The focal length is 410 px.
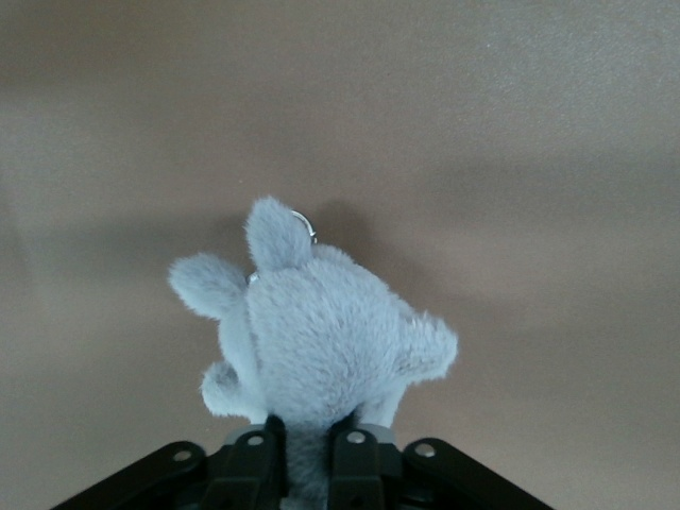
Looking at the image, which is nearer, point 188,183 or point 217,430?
point 188,183

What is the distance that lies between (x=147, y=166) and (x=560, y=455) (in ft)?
0.81

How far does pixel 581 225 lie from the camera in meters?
0.18

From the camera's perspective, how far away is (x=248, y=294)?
12.6 centimetres

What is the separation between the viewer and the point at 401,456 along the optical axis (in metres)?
0.11

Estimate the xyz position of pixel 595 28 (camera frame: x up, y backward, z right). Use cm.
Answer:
(9.0, -16.0, 9.9)

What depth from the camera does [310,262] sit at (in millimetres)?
128

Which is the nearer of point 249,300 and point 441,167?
point 249,300

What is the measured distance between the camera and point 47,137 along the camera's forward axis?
192mm

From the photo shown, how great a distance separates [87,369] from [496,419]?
218 mm

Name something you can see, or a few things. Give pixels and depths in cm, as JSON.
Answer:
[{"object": "small grey plush toy", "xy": [319, 340], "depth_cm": 11.7}]

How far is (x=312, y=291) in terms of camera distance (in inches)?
4.75

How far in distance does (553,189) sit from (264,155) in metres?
0.13

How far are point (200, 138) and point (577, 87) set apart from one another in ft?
0.53

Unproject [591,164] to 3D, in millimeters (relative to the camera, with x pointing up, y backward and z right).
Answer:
(39, -172, 105)

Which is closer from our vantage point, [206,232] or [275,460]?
[275,460]

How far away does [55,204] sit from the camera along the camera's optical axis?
0.20 m

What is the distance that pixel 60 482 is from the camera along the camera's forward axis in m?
0.24
